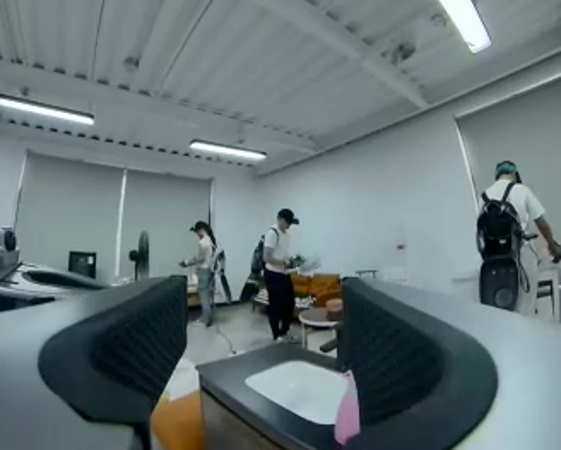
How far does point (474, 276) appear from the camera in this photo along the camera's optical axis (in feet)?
7.059

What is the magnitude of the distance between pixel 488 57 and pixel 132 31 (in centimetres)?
349.6

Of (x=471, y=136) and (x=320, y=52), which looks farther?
(x=471, y=136)

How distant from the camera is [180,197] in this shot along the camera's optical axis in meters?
4.539

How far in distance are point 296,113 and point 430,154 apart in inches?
71.15

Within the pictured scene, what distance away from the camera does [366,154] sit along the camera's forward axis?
142.64 inches

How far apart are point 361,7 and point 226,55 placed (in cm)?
121.8

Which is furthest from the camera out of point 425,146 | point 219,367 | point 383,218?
point 383,218

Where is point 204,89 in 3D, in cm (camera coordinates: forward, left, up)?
(242.0, 82.6, 141.2)

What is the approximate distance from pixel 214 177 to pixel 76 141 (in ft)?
8.361

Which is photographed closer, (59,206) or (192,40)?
(192,40)

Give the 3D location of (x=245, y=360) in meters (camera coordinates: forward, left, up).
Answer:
(1.121, 0.144, -0.591)

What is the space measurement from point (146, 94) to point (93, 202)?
89.14 inches

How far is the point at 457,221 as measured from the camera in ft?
9.097

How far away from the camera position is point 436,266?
297.2 cm

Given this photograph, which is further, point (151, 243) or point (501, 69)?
point (151, 243)

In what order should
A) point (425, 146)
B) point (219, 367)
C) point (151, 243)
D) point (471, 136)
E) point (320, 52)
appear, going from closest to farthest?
point (219, 367) → point (320, 52) → point (471, 136) → point (425, 146) → point (151, 243)

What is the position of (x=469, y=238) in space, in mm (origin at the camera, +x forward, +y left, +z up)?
(2677, -2140, -264)

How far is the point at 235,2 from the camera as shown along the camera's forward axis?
4.330ft

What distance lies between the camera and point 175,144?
392.3cm

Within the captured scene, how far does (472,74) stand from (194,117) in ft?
10.810

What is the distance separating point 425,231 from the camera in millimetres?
3075

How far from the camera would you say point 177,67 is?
199.6 centimetres
